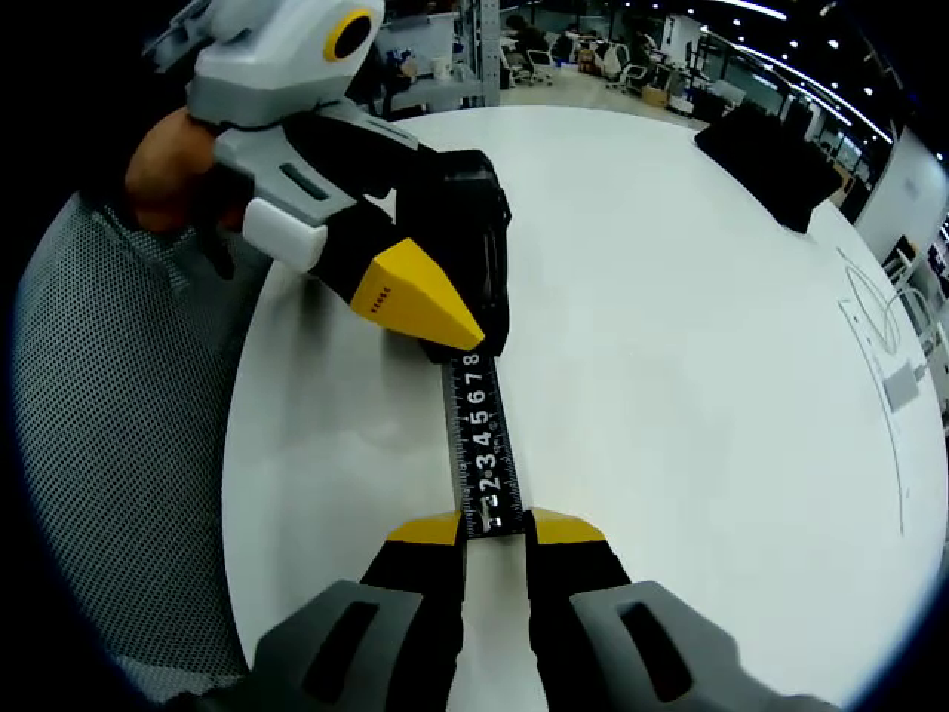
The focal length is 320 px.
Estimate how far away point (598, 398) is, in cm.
14.8
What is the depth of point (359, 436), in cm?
14.3
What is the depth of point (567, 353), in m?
0.160
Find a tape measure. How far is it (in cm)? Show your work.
Location: (479, 441)
Endpoints: (449, 451), (509, 440)
Size in pixels = sqrt((509 - 449)^2 + (451 - 440)^2) = 61 px
Actual size ≈ 2.5 cm
Depth = focal length * actual size / size in pixels = 320 * 2.5 / 61 = 13.1 cm
